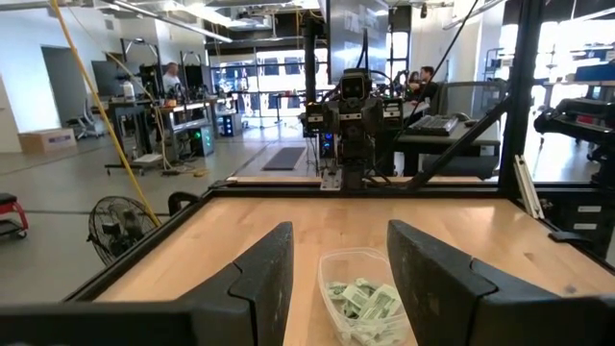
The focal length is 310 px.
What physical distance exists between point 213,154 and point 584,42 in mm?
5336

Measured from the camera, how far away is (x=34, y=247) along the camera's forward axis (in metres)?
2.40

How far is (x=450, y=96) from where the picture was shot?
2.43m

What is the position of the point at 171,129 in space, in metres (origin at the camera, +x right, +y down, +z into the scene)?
(-2.018, -0.687, 4.516)

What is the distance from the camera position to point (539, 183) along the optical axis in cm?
75.6

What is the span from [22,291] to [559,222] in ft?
8.77

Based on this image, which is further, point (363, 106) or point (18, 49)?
point (18, 49)

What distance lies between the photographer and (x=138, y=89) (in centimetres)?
442.0

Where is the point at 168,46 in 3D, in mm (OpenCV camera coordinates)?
(-2415, -2218, 5275)

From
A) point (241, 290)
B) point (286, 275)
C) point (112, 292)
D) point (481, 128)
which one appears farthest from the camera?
point (481, 128)

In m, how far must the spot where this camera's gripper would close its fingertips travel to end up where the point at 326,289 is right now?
0.34

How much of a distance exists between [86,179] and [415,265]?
4.89 meters

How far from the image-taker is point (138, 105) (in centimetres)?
434.7

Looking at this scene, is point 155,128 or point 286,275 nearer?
point 286,275

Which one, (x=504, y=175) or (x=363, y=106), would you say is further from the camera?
(x=504, y=175)

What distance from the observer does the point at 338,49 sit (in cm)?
122.3

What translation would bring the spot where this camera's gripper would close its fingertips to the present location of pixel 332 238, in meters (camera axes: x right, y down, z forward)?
(0.032, 0.096, 0.467)

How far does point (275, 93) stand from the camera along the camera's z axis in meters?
5.30

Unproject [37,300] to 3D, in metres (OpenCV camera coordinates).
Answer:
(-1.584, 0.721, 1.794)

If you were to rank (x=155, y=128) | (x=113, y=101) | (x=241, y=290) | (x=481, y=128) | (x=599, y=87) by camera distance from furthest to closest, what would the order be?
(x=155, y=128)
(x=113, y=101)
(x=599, y=87)
(x=481, y=128)
(x=241, y=290)

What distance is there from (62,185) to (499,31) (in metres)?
6.21

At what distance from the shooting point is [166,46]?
5254 millimetres

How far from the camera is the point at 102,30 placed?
16.614 ft

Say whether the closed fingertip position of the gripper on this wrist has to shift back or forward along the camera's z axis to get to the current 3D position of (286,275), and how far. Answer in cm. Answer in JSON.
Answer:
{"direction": "back", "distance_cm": 2.1}

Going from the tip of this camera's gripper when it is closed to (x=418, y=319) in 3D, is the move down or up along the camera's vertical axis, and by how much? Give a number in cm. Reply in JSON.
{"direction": "down", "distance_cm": 2.0}

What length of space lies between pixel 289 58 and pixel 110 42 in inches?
117.71

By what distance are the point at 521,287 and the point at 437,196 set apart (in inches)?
28.96
